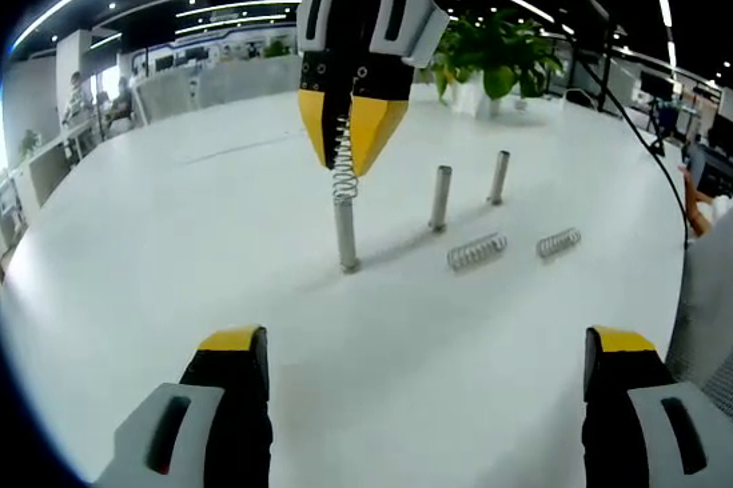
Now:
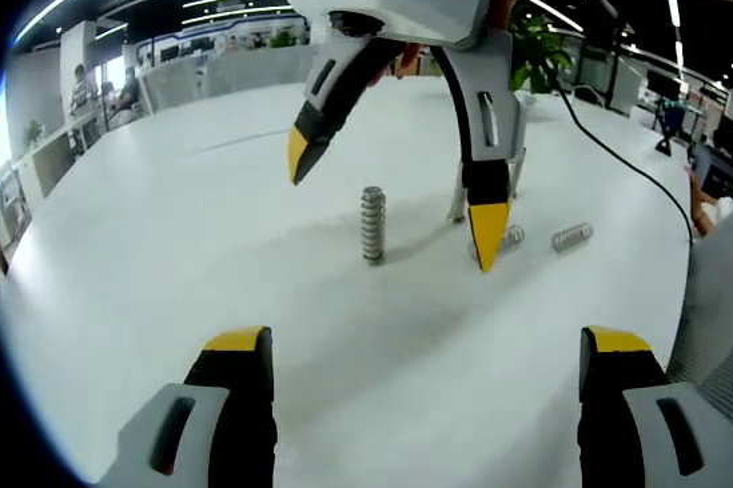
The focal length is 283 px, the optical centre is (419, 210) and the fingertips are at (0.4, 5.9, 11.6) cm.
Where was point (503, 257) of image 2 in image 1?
[486, 265]
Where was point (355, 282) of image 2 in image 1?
[337, 290]
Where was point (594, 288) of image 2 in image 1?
[585, 292]
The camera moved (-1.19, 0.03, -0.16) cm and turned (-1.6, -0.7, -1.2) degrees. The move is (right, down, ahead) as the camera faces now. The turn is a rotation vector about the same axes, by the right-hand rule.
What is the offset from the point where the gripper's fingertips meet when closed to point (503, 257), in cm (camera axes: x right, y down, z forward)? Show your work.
Same point in image 1: (486, 265)
Lens distortion: small
Corrected for the turn = (486, 265) rotated by (1.6, 0.7, 1.2) degrees = (488, 258)
Shift in x = 488 - 503 = -15 px
Pixels from centre = 488 - 419 = 69 px
Depth = (focal length × move right - pixels from centre × move ahead) / shift = (283 × (-1.19) - 69 × (-0.16)) / (-15) = (-336.77 - (-11.04)) / (-15) = -325.73 / (-15) = 21.7 cm
Right of the camera ≈ 6.7 cm
Down from the camera ≈ 3.7 cm
Offset = (right, down, depth) - fingertips = (6.7, 3.7, 21.7) - (0.4, 5.9, 11.6) = (6.3, -2.2, 10.1) cm
Between the fingers? no
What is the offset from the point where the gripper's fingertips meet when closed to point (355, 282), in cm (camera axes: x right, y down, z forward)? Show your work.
Same point in image 1: (337, 290)
Lens distortion: too large to triangulate
Estimated depth ≈ 18.9 cm
Right of the camera ≈ -4.4 cm
Down from the camera ≈ 5.0 cm
Offset = (right, down, depth) - fingertips = (-4.4, 5.0, 18.9) - (0.4, 5.9, 11.6) = (-4.8, -0.9, 7.3) cm
Between the fingers? no
